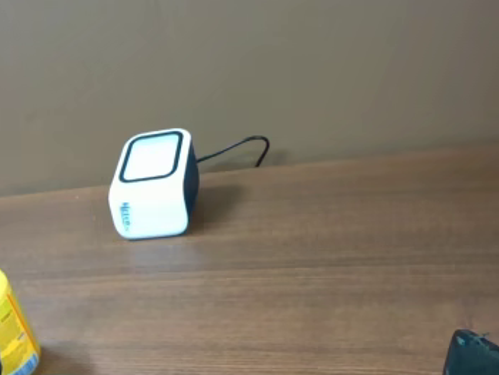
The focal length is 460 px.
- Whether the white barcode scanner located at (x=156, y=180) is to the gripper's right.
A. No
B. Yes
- A. No
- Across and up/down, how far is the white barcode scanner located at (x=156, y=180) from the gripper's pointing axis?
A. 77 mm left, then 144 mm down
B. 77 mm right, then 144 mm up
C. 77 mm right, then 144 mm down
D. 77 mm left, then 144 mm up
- A. 77 mm left, then 144 mm down
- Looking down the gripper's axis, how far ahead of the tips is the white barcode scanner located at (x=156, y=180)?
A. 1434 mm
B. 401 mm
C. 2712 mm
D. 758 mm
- B. 401 mm
